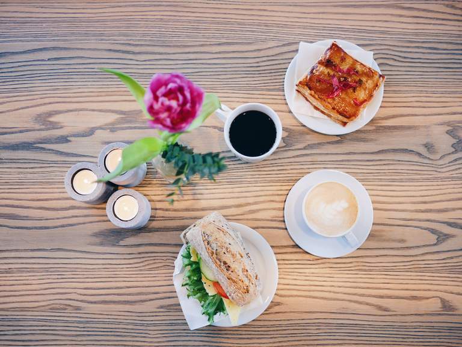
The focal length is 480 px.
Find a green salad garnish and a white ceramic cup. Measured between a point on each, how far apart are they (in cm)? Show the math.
Green salad garnish: at (199, 288), depth ≈ 76.2 cm
White ceramic cup: at (245, 108), depth ≈ 74.8 cm
Difference in the image plane ≈ 29.6 cm
Depth difference = 76.2 − 74.8 = 1.4 cm
Straight-line distance = √(difference in the image plane² + depth difference²) = √(29.6² + 1.4²) = 29.6 cm
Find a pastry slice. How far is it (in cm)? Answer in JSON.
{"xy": [339, 85], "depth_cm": 79.0}
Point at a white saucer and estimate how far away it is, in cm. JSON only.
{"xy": [328, 123], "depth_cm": 80.2}
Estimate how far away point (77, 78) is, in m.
0.848
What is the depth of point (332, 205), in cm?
76.1
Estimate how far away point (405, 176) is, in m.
0.831
